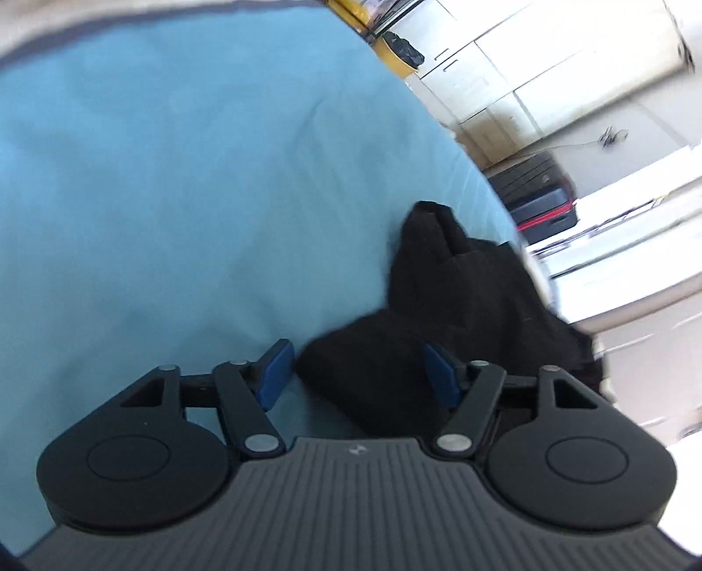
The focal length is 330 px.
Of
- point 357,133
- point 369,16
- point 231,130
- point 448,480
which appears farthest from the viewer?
point 369,16

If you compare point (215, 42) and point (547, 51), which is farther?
point (547, 51)

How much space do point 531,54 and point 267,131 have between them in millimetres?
1724

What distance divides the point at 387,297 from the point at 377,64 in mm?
361

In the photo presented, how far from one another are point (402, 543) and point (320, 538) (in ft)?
0.041

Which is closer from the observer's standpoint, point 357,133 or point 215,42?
point 215,42

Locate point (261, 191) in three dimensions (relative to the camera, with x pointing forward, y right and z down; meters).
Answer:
(0.189, -0.056, -0.049)

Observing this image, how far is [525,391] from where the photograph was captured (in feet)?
0.282

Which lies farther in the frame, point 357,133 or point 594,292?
point 594,292

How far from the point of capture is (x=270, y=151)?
205mm

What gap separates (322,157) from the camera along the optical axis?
0.240m

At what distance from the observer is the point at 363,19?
1265 mm

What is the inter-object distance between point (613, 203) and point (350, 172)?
1412 mm

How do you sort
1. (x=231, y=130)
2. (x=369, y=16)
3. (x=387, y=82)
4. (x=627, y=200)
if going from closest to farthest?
1. (x=231, y=130)
2. (x=387, y=82)
3. (x=627, y=200)
4. (x=369, y=16)

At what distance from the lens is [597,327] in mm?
1604

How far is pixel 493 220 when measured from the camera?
458 mm

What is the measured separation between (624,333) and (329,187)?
6.705ft

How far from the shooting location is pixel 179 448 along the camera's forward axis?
53 millimetres

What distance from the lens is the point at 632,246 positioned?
2.004 m

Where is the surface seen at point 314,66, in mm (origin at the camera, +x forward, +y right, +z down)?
(286, -39, -210)

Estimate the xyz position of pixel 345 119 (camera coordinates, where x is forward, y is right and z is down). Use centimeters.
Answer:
(28.3, -0.7, -14.3)

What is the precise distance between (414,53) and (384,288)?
139.0 centimetres

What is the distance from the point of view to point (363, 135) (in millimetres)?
294
